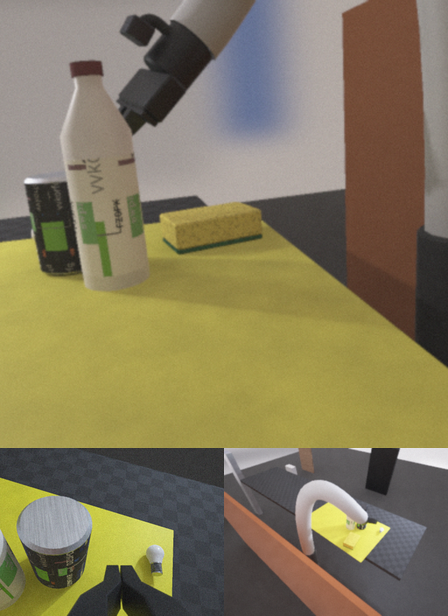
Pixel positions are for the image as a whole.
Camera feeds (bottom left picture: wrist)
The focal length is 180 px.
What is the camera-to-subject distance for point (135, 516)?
34.8 cm

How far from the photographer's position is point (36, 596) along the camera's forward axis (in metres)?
0.228

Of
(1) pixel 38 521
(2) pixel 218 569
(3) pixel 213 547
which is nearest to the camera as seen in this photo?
(1) pixel 38 521

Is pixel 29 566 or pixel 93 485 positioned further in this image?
pixel 93 485

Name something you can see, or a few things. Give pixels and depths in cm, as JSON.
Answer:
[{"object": "bulb", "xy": [155, 559], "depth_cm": 27.2}, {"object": "can", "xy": [55, 539], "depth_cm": 15.9}]

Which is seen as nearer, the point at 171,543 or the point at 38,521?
the point at 38,521

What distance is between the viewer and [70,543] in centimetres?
16.0

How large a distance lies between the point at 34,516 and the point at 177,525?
278 millimetres

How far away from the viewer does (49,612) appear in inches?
8.72

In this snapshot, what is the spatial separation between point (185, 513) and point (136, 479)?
13.1cm

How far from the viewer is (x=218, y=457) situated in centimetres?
243.1

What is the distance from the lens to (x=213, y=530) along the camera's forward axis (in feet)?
1.213

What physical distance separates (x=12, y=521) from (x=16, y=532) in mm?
25

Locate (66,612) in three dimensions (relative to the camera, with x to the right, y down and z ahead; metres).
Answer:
(-0.059, 0.105, 0.226)

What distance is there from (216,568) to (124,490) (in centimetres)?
22.7

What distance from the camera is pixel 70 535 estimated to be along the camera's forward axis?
0.164 m

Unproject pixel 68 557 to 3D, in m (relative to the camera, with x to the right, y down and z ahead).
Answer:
(-0.042, 0.024, 0.167)

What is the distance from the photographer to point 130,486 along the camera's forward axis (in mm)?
398
